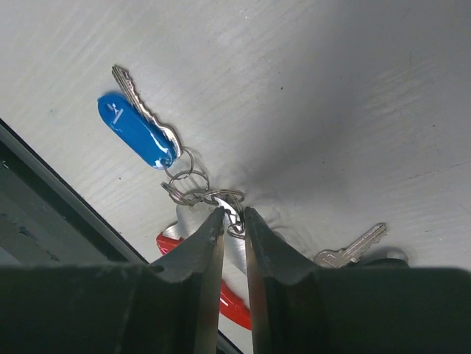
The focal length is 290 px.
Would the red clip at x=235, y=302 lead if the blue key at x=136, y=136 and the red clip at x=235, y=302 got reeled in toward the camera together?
no
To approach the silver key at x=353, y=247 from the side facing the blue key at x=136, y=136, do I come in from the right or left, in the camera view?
left
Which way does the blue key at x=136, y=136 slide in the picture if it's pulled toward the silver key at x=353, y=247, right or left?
right
